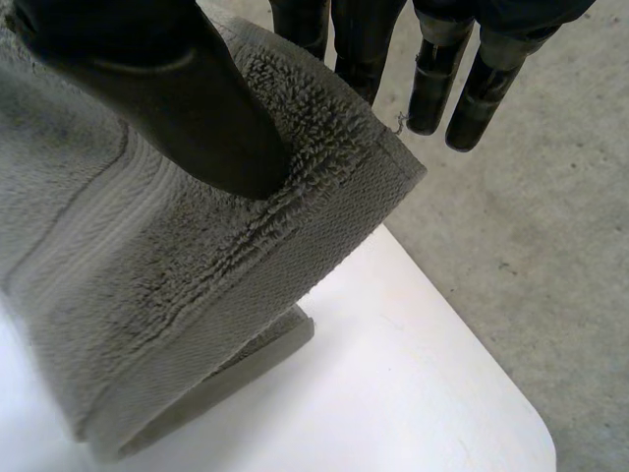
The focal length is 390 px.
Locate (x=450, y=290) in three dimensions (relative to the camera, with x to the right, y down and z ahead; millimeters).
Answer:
(227, 94, 630)

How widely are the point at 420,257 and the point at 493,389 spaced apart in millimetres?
223

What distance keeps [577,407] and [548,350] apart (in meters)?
0.09

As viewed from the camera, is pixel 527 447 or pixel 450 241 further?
pixel 450 241

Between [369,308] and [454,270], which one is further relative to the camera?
[454,270]

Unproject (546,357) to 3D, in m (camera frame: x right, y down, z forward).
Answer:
(0.349, 0.184, 0.568)

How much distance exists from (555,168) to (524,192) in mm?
49

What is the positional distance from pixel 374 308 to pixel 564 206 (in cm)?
30.1

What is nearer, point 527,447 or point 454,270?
point 527,447

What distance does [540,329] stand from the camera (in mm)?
568

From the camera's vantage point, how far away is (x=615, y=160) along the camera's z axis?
494 mm

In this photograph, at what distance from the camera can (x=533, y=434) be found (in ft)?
1.75

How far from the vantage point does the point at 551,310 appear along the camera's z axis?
0.56 meters

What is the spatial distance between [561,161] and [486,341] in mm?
290

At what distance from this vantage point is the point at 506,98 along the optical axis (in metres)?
0.55

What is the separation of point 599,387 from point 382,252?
0.35 metres

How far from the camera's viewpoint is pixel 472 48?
1.841 ft

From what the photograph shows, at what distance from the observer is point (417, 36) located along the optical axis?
60.0 centimetres

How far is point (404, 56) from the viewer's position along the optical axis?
2.023 feet

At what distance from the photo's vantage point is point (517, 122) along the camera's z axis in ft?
1.79

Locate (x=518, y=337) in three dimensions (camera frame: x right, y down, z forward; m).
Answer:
(0.315, 0.160, 0.585)
